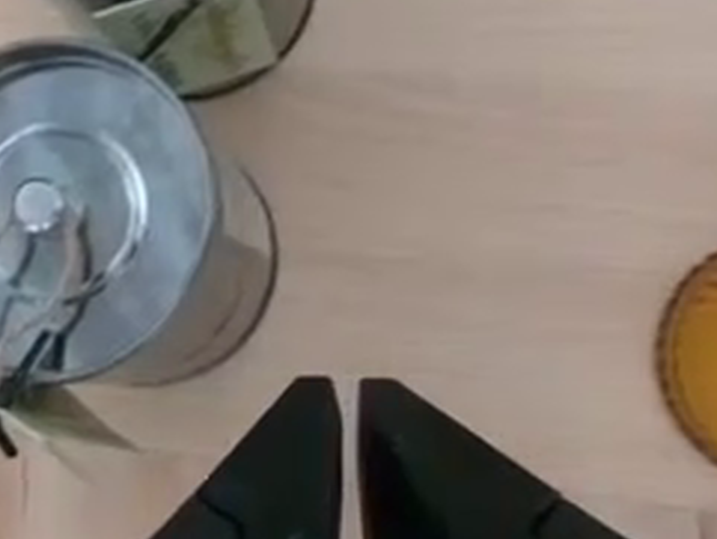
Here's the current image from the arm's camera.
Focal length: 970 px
Determine whether the surface at (156, 61) or the surface at (415, 537) is closer to the camera. Answer in a sentence. Answer: Comparing the surface at (156, 61) with the surface at (415, 537), the nearer to the camera is the surface at (415, 537).
What's farther from the viewpoint: the surface at (697, 266) or the surface at (34, 409)? Answer in a sentence. Answer: As for the surface at (697, 266) and the surface at (34, 409), the farther away is the surface at (697, 266).
Is the surface at (489, 195) more remote from the camera than the surface at (426, 516)? (Y/N) Answer: Y.
From the camera, how far is the surface at (712, 463)? Give it in mm. Answer in a sentence. Answer: Along the camera's viewing axis, the surface at (712, 463) is 276 mm out.
Measure the surface at (712, 463) to the surface at (489, 195), straight line. Give it in mm. Answer in a sentence. Answer: The distance from the surface at (712, 463) to the surface at (489, 195) is 97 mm.
How far off is the surface at (697, 266) from the surface at (426, 516)? Give it in mm. Answer in a sentence. Answer: From the surface at (426, 516) to the surface at (697, 266) it is 224 mm.
